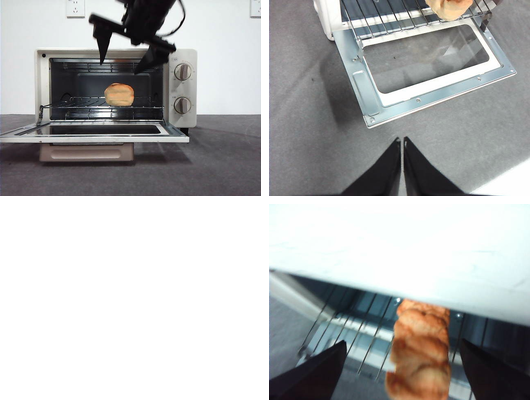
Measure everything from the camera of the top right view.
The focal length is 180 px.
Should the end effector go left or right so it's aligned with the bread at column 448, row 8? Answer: right
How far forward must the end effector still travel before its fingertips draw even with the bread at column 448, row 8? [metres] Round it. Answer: ~0.20 metres
